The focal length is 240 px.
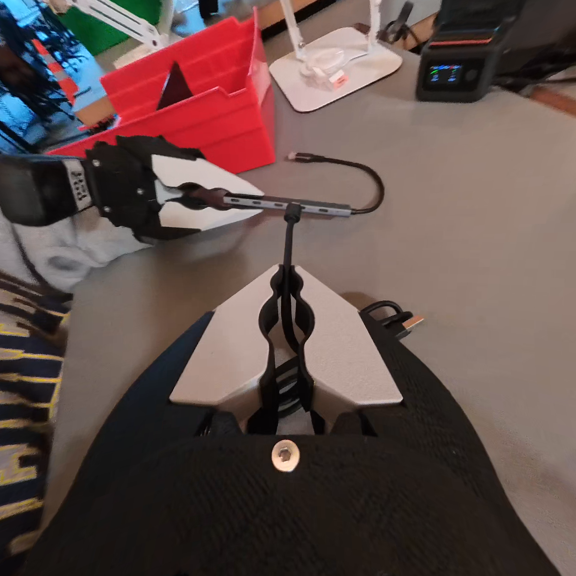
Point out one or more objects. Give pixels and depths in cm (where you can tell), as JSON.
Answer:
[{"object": "black USB-C cable", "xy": [288, 246]}, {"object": "patterned sleeve", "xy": [25, 374], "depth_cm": 23.7}, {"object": "red bin", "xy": [202, 130], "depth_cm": 28.1}, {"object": "USB-A plug", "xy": [411, 322], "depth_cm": 17.0}, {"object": "hub", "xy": [280, 205]}, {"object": "table", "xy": [452, 233], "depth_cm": 21.2}]

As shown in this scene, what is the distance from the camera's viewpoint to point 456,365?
16.6 centimetres

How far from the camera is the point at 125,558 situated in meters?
0.038

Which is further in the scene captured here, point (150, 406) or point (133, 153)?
point (133, 153)

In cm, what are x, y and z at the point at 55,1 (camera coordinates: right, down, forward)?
(-41.2, -50.9, 42.9)

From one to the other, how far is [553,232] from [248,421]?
279mm

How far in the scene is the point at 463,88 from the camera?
0.270 meters

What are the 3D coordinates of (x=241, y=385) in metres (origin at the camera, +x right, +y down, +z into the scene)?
(-0.013, 0.027, 0.068)

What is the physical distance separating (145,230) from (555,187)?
373mm

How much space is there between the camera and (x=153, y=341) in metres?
0.249

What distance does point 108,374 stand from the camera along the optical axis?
0.245 m

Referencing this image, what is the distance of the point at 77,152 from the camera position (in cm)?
29.8

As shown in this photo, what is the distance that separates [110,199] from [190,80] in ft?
1.009

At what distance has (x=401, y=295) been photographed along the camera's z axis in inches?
7.85

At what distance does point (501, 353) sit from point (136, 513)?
0.683ft

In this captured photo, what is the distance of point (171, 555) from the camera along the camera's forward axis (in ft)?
0.126

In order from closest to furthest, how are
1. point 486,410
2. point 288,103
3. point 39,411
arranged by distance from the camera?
point 486,410
point 39,411
point 288,103

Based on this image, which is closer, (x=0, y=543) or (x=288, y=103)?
(x=0, y=543)
